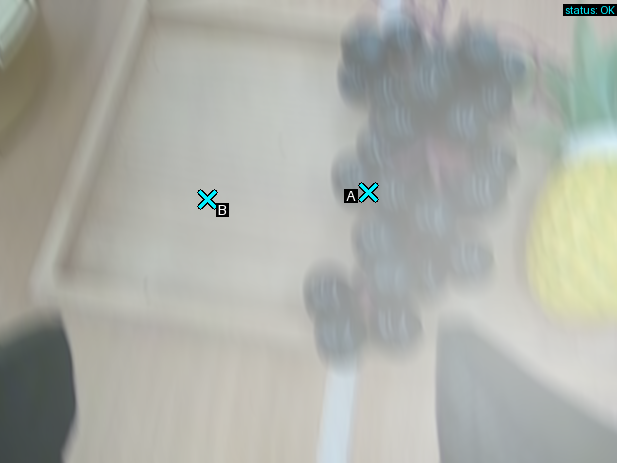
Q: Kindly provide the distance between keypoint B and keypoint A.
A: The distance is about 7.8 cm.
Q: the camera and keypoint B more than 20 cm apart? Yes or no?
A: yes
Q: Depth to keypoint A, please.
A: It's roughly 27.5 cm from the lens.
